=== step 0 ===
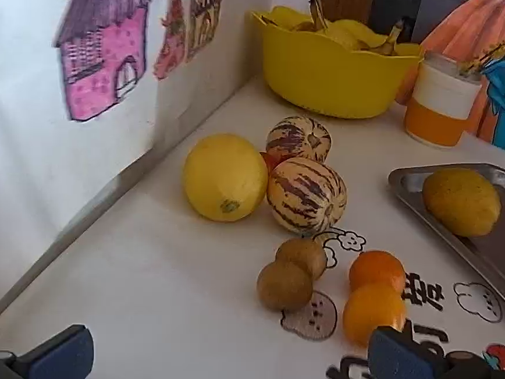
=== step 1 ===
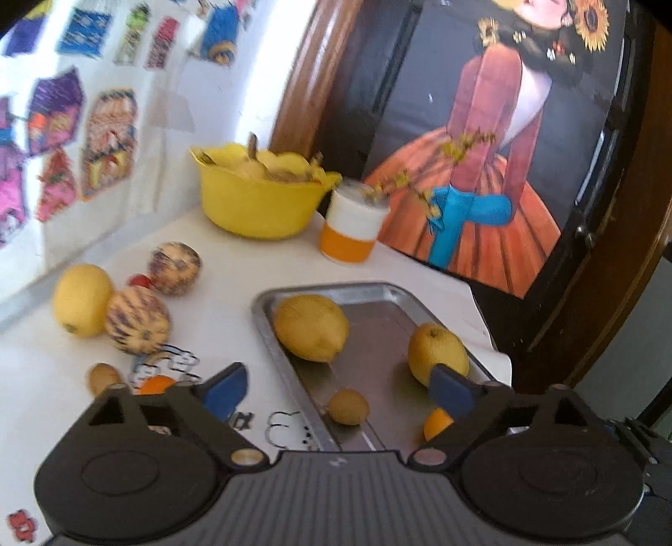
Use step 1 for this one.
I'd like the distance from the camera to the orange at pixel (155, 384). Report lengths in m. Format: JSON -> {"value_m": 0.164}
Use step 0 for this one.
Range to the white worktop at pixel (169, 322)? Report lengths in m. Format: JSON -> {"value_m": 0.203}
